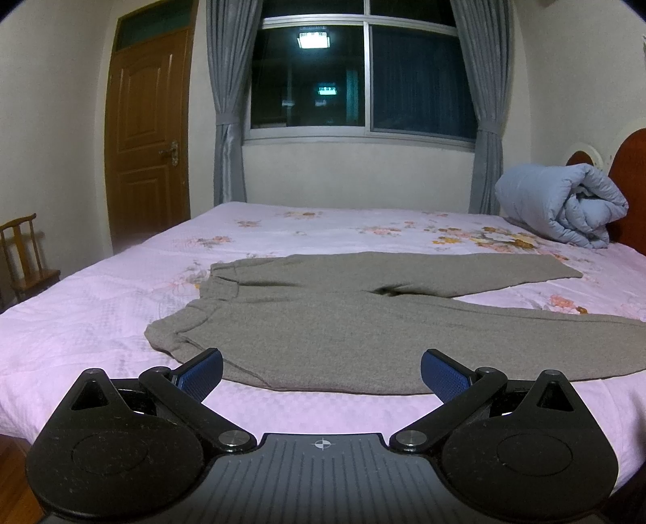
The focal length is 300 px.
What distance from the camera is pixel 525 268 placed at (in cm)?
59.6

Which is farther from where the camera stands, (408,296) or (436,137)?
(436,137)

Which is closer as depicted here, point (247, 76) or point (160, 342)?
point (160, 342)

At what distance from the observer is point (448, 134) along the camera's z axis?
1766mm

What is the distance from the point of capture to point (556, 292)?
1.552 feet

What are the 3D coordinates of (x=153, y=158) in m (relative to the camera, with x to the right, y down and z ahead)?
(-1.244, -0.881, 1.818)

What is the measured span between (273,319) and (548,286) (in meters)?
0.551

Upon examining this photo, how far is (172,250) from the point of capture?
71.9 cm

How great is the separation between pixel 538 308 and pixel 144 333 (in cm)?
60.6

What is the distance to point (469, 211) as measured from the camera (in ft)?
6.081

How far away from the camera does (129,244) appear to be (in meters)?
2.051

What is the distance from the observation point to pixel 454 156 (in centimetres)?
176.8

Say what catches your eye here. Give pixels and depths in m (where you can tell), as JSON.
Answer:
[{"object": "small lit green sign", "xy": [327, 91], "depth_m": 1.727}, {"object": "window", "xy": [363, 77]}, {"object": "small white crosshair symbol", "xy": [321, 444]}]

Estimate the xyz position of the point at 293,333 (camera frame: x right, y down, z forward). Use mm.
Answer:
(-36, 65, 352)

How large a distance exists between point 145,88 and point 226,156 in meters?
1.015

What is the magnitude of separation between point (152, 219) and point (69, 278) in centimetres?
170.8

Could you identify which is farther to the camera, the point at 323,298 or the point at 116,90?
the point at 116,90

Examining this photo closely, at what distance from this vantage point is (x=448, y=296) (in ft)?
1.508
